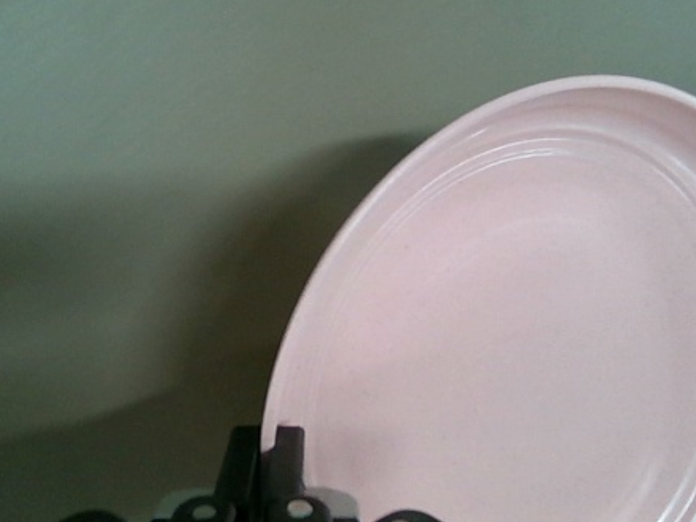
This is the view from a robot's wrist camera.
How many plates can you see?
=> I can see one plate.
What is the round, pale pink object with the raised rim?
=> A plate
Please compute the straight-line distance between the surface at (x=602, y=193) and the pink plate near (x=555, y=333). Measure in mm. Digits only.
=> 42
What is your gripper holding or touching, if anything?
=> My gripper is holding the edge of a pink plate.
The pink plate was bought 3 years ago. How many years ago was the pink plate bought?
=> The pink plate was bought 3 years ago.
